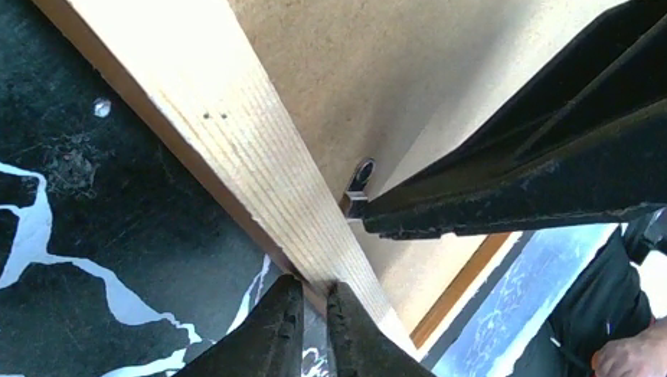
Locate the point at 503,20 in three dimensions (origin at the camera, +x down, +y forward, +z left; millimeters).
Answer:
(-42, 160, -43)

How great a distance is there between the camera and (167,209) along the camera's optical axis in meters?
0.117

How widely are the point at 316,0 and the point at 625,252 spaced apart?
1.074 meters

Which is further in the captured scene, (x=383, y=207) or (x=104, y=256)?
(x=383, y=207)

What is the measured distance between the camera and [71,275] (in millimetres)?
107

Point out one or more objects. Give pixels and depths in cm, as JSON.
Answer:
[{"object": "pale wooden rail", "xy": [213, 123], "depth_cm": 8.4}]

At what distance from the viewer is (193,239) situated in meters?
0.129

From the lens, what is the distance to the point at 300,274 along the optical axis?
13.2cm

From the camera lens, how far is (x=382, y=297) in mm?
177

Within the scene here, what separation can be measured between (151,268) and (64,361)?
24 mm

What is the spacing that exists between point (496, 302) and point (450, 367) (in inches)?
2.31

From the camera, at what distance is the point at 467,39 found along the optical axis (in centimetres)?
15.0

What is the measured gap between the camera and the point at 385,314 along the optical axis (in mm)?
188

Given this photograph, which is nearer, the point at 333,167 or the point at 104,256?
the point at 104,256

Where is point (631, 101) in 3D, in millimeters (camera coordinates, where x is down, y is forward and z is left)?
(-17, 123, -58)

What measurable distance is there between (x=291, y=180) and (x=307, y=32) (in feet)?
0.081

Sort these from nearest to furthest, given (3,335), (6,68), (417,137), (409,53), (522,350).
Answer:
(6,68)
(3,335)
(409,53)
(417,137)
(522,350)

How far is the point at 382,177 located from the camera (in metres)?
0.155
